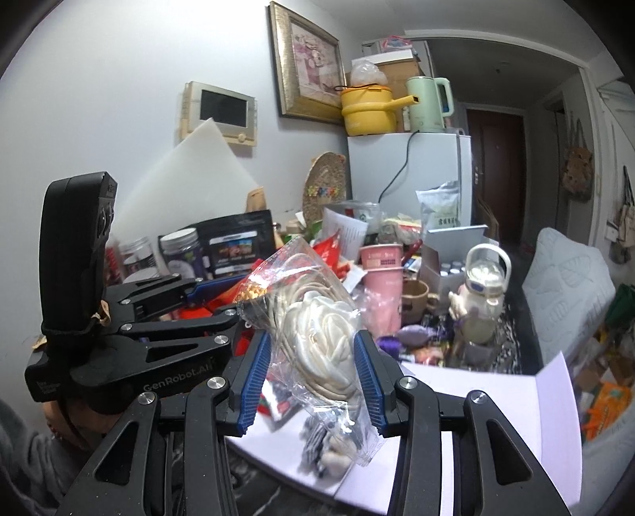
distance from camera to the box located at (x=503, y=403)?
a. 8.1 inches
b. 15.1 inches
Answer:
a. 8.1 inches
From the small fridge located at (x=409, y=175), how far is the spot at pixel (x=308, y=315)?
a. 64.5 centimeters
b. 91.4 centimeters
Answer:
b. 91.4 centimeters
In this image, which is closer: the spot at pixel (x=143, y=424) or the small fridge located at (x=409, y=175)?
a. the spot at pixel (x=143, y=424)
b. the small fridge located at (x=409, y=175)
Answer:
a. the spot at pixel (x=143, y=424)
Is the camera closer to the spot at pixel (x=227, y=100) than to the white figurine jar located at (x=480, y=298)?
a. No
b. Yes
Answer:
a. No
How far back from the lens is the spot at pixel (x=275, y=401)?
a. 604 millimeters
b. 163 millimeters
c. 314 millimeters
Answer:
c. 314 millimeters
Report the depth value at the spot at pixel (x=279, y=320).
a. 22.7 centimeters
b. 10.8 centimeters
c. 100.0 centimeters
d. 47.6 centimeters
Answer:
b. 10.8 centimeters
